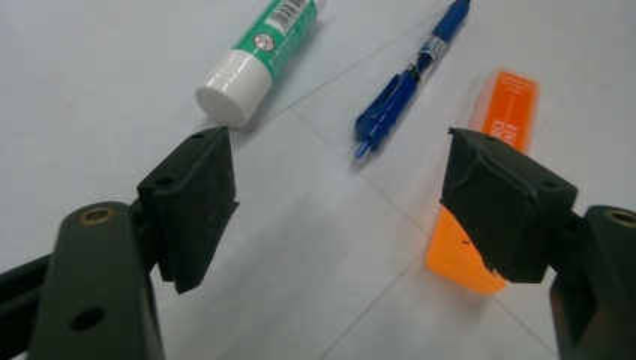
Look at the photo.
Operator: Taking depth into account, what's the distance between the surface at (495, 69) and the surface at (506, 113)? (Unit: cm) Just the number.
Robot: 3.4
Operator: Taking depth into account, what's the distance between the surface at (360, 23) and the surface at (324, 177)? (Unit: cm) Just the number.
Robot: 11.1
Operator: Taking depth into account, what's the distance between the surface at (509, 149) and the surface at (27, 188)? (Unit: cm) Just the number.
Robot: 18.2
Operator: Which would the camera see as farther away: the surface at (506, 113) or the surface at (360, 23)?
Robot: surface at (360, 23)
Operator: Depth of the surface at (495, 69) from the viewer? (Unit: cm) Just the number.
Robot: 16.7
